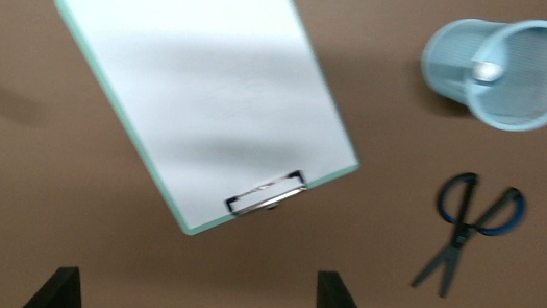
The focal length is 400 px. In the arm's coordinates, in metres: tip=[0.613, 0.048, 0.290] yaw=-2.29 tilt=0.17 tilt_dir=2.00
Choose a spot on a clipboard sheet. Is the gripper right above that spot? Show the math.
Clipboard sheet: at (188, 29)
Spot straight below the gripper: (234, 116)
Gap right in the picture ~ -0.048 m
Gap up in the picture ~ 0.093 m
Picture right, in the arm's axes = (cos(yaw), sin(yaw)) = (cos(-2.29), sin(-2.29)) = (-0.659, -0.752)
Picture up, in the arm's axes = (-sin(yaw), cos(yaw)) = (0.752, -0.659)
Move = gap right * picture right + gap up * picture up = -0.048 * (-0.659, -0.752) + 0.093 * (0.752, -0.659) = (0.102, -0.025) m
Goal = tip + move = (0.613, 0.048) + (0.102, -0.025) = (0.715, 0.023) m
Length of the move = sqrt(0.102**2 + (-0.025)**2) = 0.105 m
Lined up (within 0.02 m)? 0.105 >= 0.02, so no
